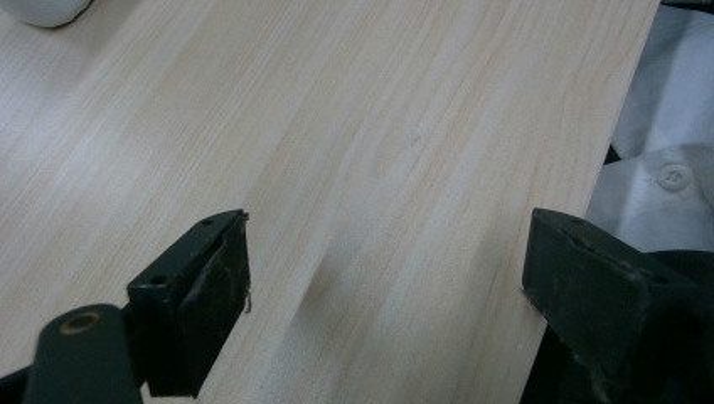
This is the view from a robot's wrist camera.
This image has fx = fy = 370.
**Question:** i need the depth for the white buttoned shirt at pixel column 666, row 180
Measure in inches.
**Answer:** The camera is 4.5 inches from the white buttoned shirt at pixel column 666, row 180.

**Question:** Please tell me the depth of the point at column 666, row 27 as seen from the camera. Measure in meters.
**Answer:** Looks like 0.137 meters.

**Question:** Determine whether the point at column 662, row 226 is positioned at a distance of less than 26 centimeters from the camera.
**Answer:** Yes.

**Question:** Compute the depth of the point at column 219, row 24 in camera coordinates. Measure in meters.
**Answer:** About 0.183 meters.

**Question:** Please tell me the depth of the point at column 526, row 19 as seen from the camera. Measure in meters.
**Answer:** 0.140 meters or so.

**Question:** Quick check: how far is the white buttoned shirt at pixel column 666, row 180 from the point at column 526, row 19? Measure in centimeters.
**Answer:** My estimate is 7.6 centimeters.

